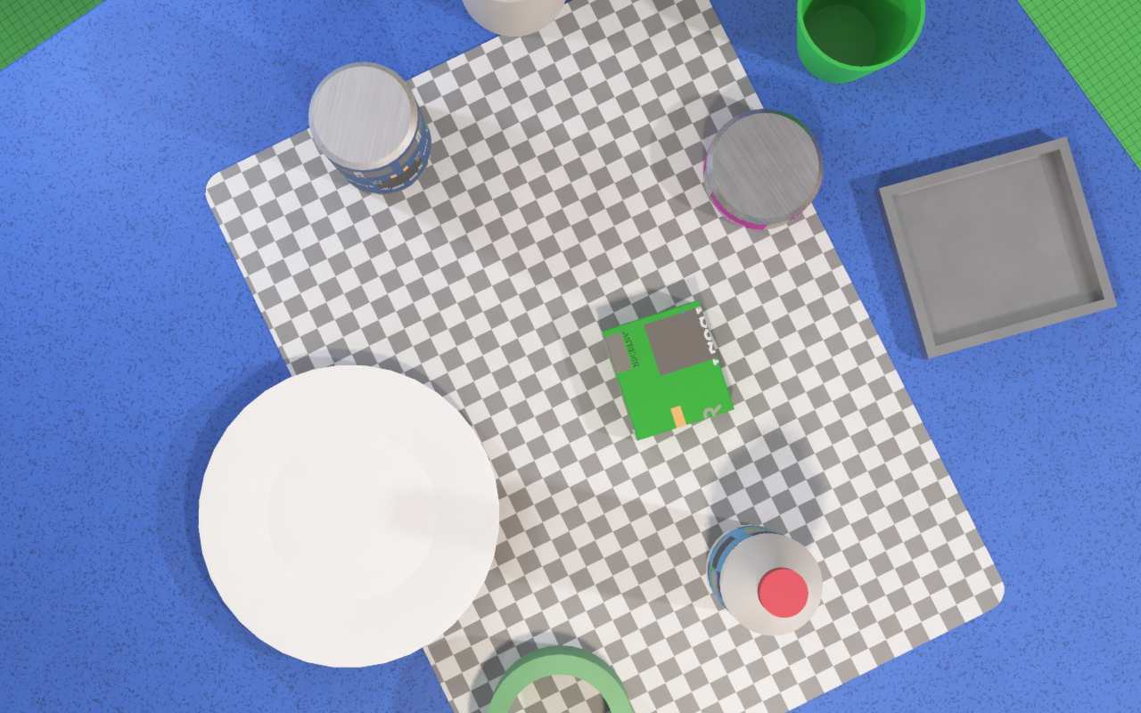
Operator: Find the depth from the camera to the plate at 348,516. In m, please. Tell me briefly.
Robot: The depth of the plate at 348,516 is 1.10 m.
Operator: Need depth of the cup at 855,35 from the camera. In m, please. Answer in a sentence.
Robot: The cup at 855,35 appears at a camera distance of 1.12 m.
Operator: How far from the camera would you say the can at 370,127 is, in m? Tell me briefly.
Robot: The can at 370,127 sits 1.01 m from the camera.
